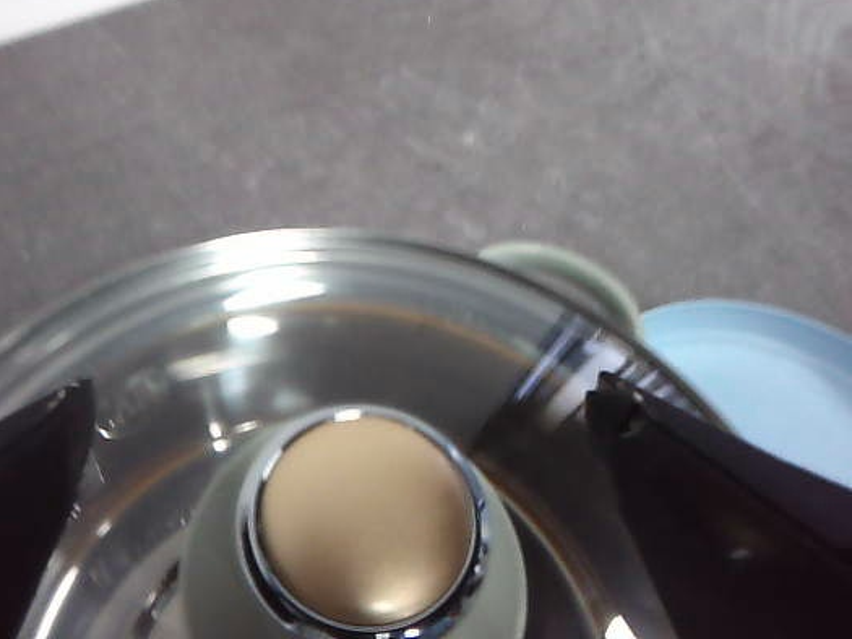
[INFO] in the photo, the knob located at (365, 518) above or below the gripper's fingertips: below
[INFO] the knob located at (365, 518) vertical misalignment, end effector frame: 1 inch down
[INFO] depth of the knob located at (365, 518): 5 inches
